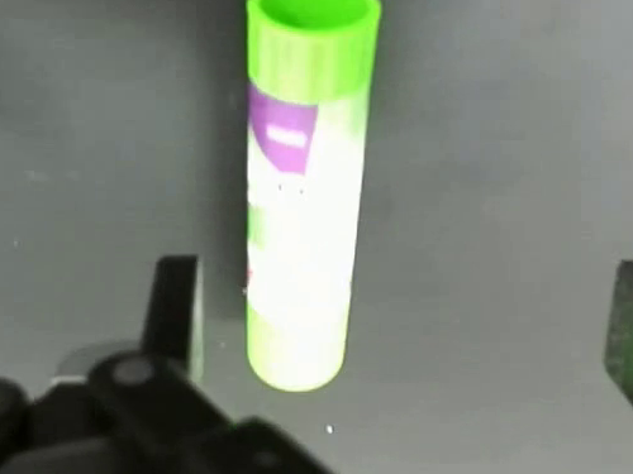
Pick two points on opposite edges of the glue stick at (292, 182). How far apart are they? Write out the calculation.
True span ≈ 2.4 cm
Opposite edges: (247, 182), (362, 182)
Apparent span = 362 - 247 = 115 px
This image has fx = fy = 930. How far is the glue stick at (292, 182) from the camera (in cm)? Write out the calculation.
Depth = focal length · true span / apparent span = 930 · 2.4 / 115 = 19.4 cm
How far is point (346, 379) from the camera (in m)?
0.282
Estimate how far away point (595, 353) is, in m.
0.285
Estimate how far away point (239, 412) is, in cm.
28.7
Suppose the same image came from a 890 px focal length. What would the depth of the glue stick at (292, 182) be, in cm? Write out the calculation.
Depth = focal length · true span / apparent span = 890 · 2.4 / 115 = 18.6 cm
